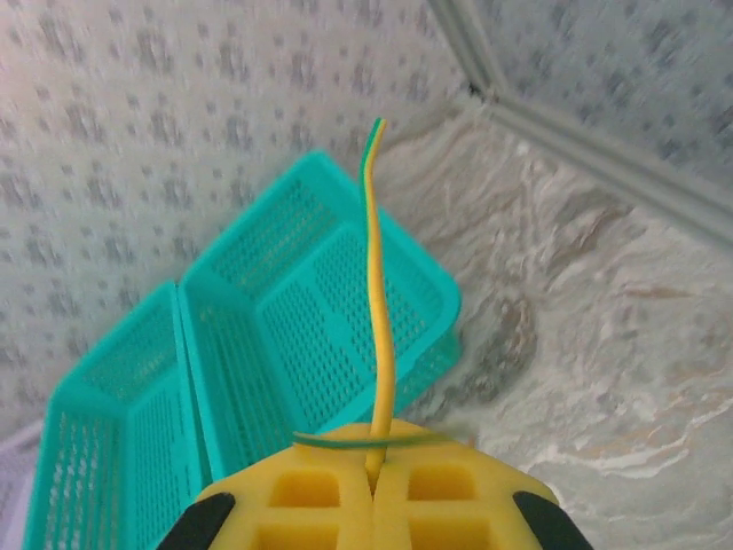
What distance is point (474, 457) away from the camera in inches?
2.90

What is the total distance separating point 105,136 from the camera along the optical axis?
1.728 feet

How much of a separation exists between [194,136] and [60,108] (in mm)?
142

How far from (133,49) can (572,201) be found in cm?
49.7

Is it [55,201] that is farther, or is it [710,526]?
[55,201]

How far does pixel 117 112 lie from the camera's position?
518 mm

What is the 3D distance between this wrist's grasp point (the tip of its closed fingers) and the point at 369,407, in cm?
24.4

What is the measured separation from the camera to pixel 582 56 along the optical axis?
453 mm

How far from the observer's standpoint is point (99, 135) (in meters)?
0.523

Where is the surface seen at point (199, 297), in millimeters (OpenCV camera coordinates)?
(-219, 28, 580)

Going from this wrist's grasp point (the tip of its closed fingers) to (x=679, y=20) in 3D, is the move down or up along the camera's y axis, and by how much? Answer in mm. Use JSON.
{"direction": "up", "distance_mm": 224}

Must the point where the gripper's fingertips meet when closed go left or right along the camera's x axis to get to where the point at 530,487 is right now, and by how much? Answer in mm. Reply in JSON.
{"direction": "right", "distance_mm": 23}

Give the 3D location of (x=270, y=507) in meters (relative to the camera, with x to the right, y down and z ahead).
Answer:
(-0.014, 0.033, 0.062)

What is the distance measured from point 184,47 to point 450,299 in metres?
0.424

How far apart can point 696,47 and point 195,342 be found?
0.530m

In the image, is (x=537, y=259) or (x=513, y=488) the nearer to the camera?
(x=513, y=488)

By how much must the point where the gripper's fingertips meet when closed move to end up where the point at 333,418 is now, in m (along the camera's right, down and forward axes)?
(-0.027, 0.074, 0.247)

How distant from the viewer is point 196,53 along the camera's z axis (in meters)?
0.514

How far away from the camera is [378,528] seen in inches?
2.20

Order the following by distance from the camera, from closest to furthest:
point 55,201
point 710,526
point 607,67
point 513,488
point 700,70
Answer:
point 513,488
point 710,526
point 700,70
point 607,67
point 55,201

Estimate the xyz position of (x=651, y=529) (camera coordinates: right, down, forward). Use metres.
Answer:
(0.184, 0.165, 0.288)

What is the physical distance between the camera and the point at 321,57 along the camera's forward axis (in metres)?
0.571

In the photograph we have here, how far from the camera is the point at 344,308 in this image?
0.541 m

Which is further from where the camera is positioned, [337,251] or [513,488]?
[337,251]

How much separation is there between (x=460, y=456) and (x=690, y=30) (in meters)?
0.398

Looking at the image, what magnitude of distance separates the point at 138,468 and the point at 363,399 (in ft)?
1.465

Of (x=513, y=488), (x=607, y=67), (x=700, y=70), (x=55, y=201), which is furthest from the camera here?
(x=55, y=201)
